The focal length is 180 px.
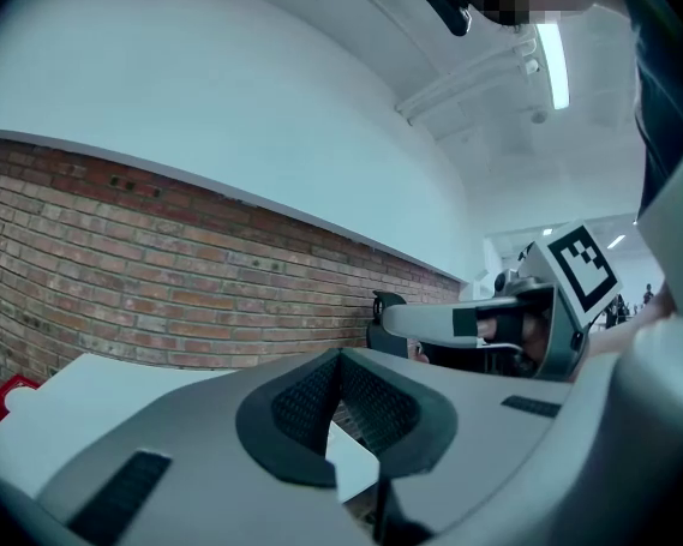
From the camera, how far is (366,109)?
3.207ft

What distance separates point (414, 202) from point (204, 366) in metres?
1.569

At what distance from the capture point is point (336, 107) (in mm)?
804

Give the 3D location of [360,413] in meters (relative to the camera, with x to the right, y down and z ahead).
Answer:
(0.011, 0.078, 0.087)

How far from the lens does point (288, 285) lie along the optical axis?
2.574 ft

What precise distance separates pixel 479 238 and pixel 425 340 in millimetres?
2830

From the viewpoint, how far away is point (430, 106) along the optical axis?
1161 mm

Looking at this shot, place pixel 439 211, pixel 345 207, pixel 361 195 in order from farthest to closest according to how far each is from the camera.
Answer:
pixel 439 211 > pixel 361 195 > pixel 345 207

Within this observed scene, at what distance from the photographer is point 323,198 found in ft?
2.443

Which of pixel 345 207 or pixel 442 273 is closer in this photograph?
pixel 345 207

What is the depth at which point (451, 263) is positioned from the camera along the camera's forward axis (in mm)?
1711

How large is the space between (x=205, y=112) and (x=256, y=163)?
0.292 meters

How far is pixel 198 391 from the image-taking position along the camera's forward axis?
0.055 m

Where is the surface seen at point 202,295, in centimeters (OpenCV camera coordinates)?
(-50.7, 9.1, 56.4)

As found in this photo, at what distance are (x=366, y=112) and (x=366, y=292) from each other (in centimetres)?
122.0

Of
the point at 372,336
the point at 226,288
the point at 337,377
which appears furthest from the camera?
the point at 372,336

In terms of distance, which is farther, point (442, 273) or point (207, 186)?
point (442, 273)

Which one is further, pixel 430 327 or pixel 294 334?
pixel 294 334

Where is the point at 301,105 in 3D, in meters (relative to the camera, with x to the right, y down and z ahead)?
(-0.188, -0.818, 0.665)

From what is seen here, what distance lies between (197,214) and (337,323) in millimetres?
817

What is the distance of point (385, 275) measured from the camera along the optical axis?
3.975ft

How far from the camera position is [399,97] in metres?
1.291

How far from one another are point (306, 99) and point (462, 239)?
2.236 m
